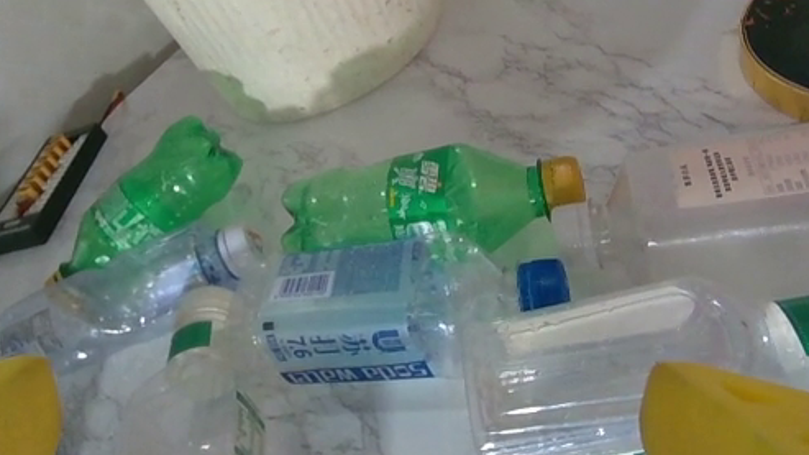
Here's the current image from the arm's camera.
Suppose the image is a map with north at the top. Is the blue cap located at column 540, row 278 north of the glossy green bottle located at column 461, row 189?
no
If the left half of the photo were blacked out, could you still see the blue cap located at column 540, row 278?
yes
